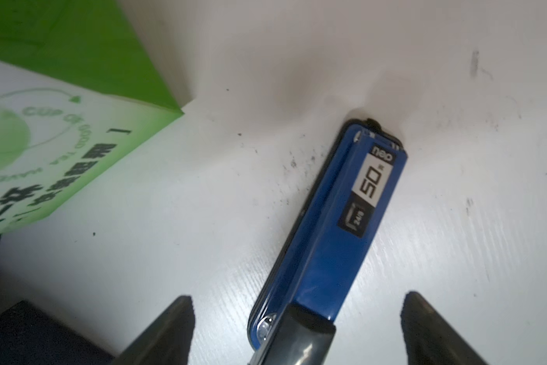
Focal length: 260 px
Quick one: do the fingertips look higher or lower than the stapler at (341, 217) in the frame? Lower
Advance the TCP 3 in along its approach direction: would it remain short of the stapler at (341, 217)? No
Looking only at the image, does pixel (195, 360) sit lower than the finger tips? Yes
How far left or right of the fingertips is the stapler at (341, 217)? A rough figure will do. Right 2 cm
